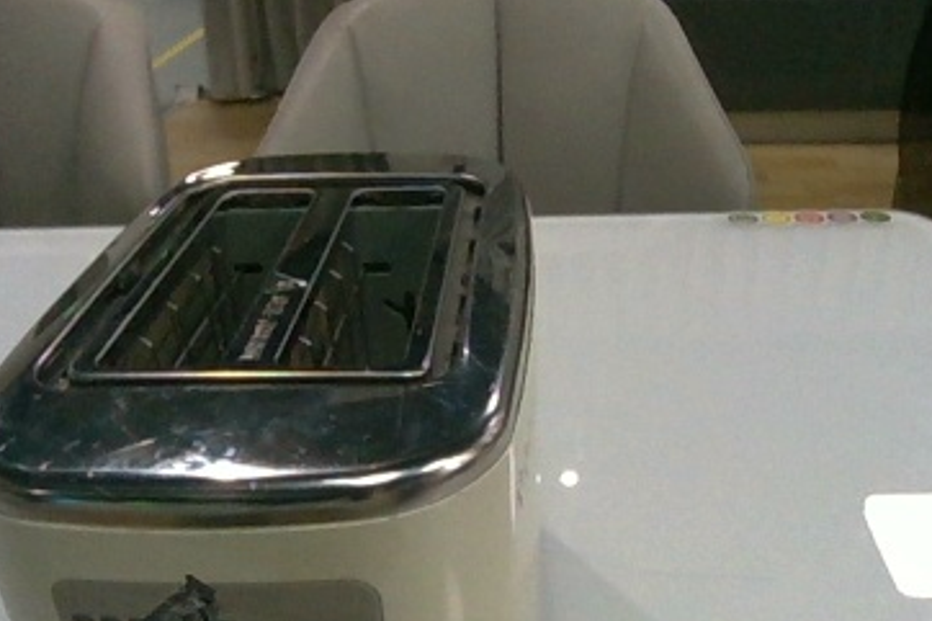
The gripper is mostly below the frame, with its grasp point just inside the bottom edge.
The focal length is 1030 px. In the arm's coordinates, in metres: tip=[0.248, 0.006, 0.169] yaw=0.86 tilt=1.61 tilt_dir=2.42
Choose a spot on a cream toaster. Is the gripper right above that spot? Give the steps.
Cream toaster: pixel (261, 511)
Spot straight below the gripper: below the picture
Offset right in the picture ≈ -0.068 m
Offset up in the picture ≈ 0.121 m
Picture right, in the arm's axes = (cos(yaw), sin(yaw)) = (cos(0.86), sin(0.86)) = (0.652, 0.758)
Picture up, in the arm's axes = (-sin(yaw), cos(yaw)) = (-0.758, 0.652)
Move = offset right × picture right + offset up × picture up = -0.068 × (0.652, 0.758) + 0.121 × (-0.758, 0.652) = (-0.136, 0.027) m
Goal = tip + move = (0.248, 0.006) + (-0.136, 0.027) = (0.112, 0.033) m
Length of the move = √((-0.136)² + 0.027²) = 0.139 m
Lined up (within 0.02 m)? 0.139 ≥ 0.02, so no
